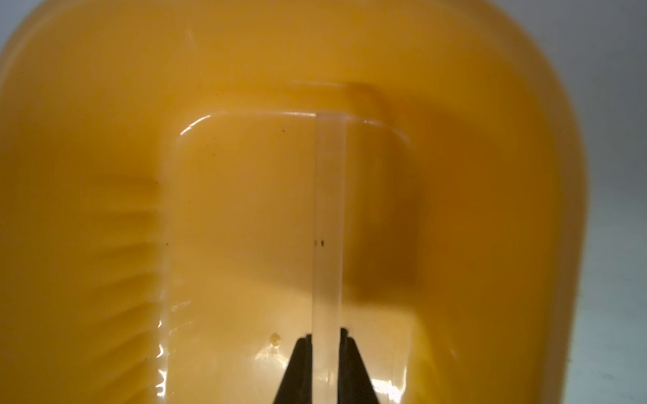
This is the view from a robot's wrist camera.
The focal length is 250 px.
### What distance is the surface at 240,300 from the camera at? I need it in mm. Answer in JSON.
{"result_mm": 129}

### What distance is the surface at 397,269 from the camera at? I need it in mm. Answer in JSON.
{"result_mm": 117}

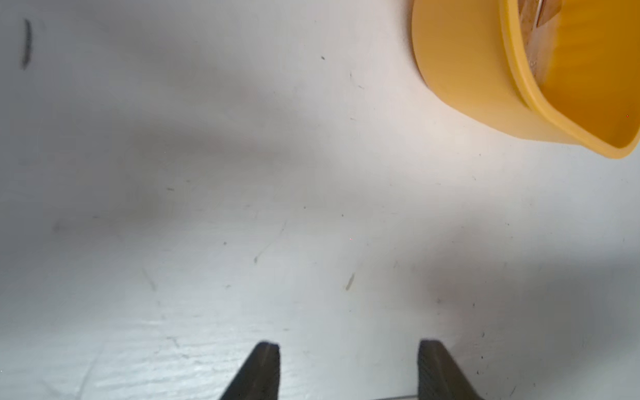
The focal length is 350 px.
### What distance is the surface at 543,375 from the camera at? I need it in mm. Answer in JSON.
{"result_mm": 292}

### What distance is the surface at 56,276 from the camera at? I need it in mm. Answer in JSON.
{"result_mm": 121}

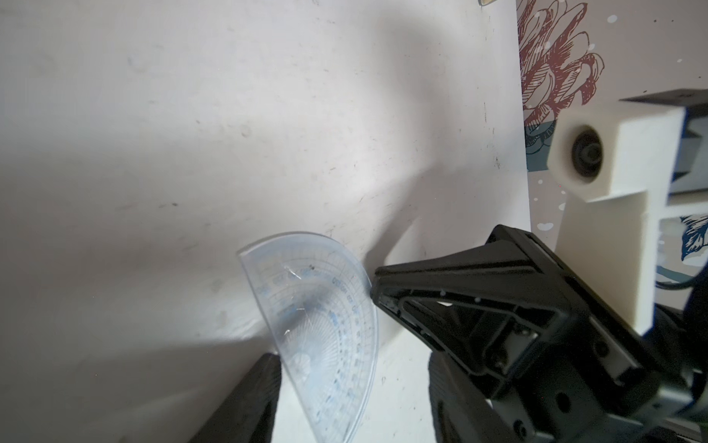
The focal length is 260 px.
### What distance is the surface at 649,57 from the camera at? I need it in mm. Answer in JSON.
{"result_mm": 399}

### What distance is the surface at 241,166 from the camera at? I need it in mm. Answer in JSON.
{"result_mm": 88}

